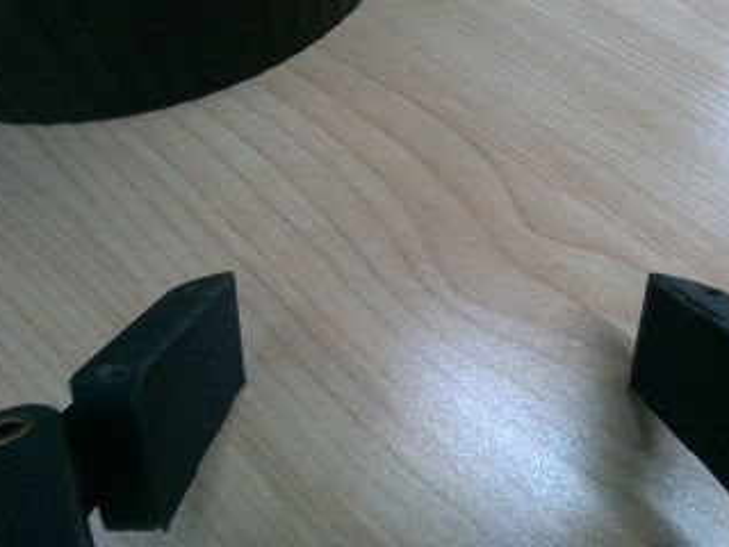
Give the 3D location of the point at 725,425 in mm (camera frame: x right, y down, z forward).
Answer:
(51, 21, 67)

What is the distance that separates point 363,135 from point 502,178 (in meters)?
0.039

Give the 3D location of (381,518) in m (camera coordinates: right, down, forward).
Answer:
(0.003, 0.045, 0.090)

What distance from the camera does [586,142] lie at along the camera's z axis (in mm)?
128

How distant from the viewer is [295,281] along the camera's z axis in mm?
114

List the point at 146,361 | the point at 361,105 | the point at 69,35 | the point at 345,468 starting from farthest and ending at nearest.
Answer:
the point at 361,105
the point at 69,35
the point at 345,468
the point at 146,361

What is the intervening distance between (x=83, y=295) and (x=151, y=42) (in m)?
0.062

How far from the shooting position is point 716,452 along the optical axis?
6.9cm

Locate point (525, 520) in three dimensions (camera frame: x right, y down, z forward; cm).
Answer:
(2.9, 4.5, 8.9)

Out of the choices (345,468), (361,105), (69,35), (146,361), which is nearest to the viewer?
(146,361)

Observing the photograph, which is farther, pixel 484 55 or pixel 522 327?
pixel 484 55

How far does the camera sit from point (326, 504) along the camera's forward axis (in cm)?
9.2

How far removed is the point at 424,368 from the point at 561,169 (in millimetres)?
64

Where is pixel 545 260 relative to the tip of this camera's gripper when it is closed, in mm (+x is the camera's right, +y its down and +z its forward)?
(27, -9, 1)

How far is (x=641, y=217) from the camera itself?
11.7 centimetres

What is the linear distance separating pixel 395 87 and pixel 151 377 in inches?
4.25

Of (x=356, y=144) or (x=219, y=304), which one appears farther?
(x=356, y=144)

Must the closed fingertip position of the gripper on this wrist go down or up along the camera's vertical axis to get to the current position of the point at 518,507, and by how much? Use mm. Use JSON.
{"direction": "down", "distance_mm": 37}

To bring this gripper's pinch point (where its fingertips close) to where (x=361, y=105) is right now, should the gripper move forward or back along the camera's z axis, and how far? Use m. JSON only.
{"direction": "forward", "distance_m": 0.027}

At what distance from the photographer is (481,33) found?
0.494 ft

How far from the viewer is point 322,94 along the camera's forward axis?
0.463 feet

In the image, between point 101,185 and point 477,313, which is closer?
point 477,313

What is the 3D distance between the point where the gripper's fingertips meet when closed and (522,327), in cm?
2.1

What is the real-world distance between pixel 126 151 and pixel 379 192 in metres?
0.069

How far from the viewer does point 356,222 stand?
121 mm

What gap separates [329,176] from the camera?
127mm

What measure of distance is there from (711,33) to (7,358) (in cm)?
20.8
